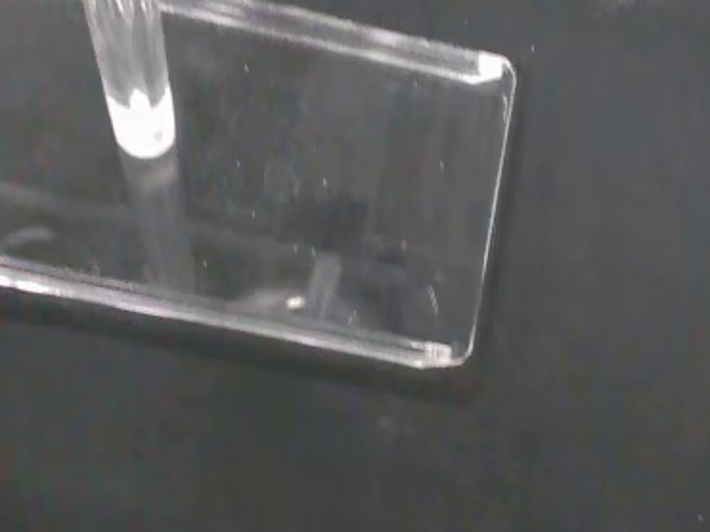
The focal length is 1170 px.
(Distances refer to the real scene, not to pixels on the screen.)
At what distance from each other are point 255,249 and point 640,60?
13.4cm

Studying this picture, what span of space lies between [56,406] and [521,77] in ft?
0.537

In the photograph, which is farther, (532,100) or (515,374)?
(532,100)

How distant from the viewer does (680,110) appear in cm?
35.5

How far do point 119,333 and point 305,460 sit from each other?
5.9 cm

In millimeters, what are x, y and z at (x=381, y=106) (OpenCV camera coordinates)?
(8, -47, 344)

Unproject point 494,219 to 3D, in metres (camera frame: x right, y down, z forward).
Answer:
(0.040, -0.014, 0.337)

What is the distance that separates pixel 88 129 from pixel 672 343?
0.175 meters

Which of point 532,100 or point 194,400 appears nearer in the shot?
point 194,400

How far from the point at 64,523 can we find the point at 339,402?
0.075 m

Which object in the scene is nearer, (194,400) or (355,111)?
(194,400)

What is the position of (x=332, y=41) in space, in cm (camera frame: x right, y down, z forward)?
(-0.7, -6.6, 34.9)

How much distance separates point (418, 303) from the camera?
32.6cm

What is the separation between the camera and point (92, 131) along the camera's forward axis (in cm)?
33.2

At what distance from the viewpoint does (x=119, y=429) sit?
30.7 cm

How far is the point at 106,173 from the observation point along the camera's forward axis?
32.8 centimetres

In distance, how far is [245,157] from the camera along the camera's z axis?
1.096ft

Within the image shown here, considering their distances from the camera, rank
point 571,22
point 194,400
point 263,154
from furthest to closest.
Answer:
point 571,22 > point 263,154 > point 194,400

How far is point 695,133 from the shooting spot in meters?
0.353

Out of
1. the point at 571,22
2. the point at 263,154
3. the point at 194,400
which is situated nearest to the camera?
the point at 194,400

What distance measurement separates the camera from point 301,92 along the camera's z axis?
1.123ft

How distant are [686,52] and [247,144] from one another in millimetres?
140

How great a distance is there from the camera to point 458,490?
31.1cm
